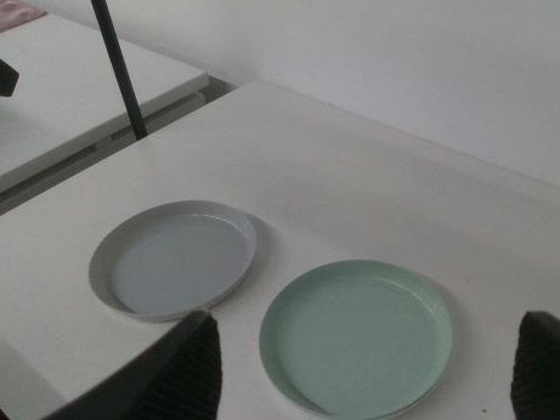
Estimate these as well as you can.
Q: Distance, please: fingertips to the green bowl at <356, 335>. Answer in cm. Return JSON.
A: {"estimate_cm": 43.2}
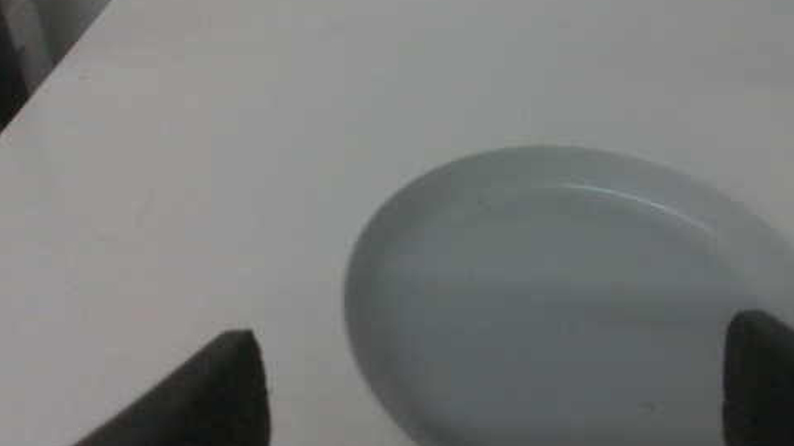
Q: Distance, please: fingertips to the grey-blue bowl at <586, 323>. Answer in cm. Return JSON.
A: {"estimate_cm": 17.7}
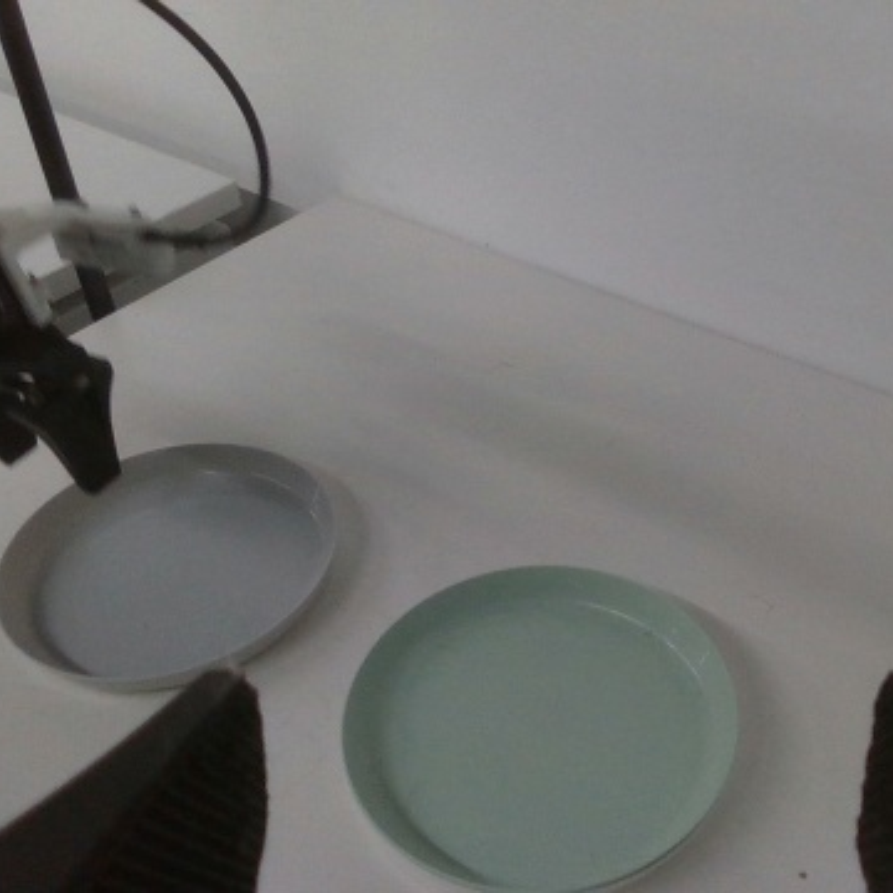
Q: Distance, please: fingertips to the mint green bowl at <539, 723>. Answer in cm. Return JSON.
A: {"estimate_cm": 43.2}
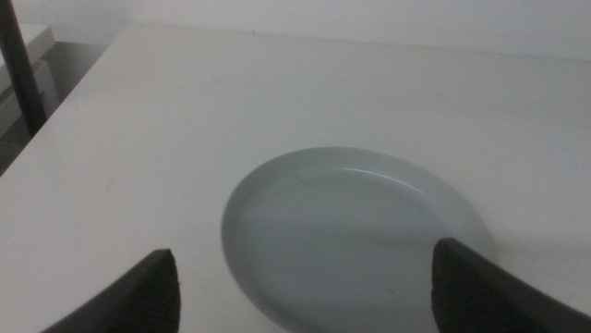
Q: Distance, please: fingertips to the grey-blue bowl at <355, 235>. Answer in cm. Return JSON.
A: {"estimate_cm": 18.4}
